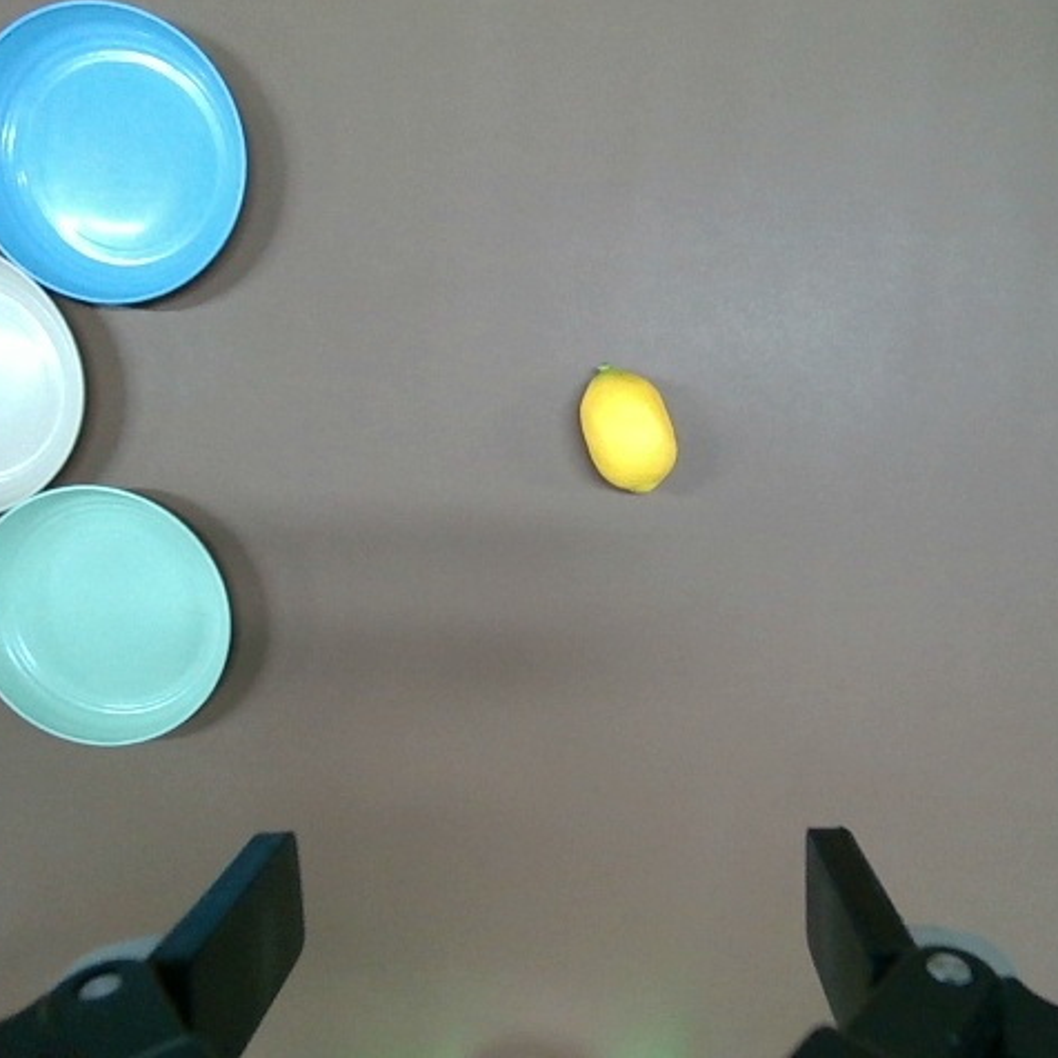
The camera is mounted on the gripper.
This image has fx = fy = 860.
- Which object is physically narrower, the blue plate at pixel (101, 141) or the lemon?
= lemon
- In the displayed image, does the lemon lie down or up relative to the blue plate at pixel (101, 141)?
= down
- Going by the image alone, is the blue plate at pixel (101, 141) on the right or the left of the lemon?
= left
